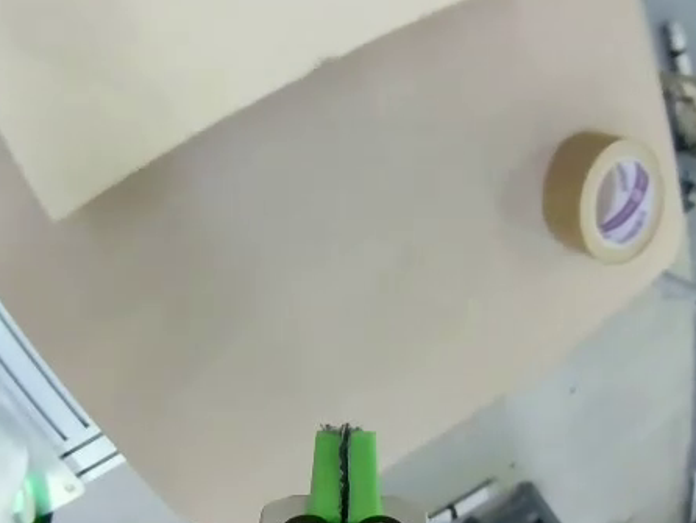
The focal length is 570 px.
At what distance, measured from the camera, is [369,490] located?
11.2 centimetres

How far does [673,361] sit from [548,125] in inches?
90.14

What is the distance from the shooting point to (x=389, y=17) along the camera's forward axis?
0.244 meters

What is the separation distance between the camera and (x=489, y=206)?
45.9 cm

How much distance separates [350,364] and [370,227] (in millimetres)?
115

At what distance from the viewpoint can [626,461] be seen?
7.719 feet

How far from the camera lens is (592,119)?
0.473 metres

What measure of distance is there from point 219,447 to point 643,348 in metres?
2.168

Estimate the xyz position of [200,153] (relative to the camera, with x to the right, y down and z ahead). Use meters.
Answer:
(-0.097, -0.073, 0.363)

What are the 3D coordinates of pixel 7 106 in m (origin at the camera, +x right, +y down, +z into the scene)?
(-0.142, -0.069, 0.203)

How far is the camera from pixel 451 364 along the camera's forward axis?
49.3 centimetres

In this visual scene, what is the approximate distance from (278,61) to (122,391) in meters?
0.277

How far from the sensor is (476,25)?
0.408 metres

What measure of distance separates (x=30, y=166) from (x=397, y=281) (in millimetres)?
299

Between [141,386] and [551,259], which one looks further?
[551,259]

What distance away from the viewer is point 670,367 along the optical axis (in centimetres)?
225.5

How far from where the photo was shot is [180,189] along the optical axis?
1.198 ft

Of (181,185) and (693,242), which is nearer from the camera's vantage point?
(181,185)

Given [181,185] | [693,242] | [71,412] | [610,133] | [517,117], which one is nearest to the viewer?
[181,185]

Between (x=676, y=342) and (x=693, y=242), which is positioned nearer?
(x=693, y=242)

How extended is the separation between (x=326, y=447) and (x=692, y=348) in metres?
2.721

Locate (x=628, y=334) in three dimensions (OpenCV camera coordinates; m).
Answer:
(1.121, 0.272, 2.051)

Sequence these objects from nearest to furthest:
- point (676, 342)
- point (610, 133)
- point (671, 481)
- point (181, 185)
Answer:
point (181, 185)
point (610, 133)
point (676, 342)
point (671, 481)
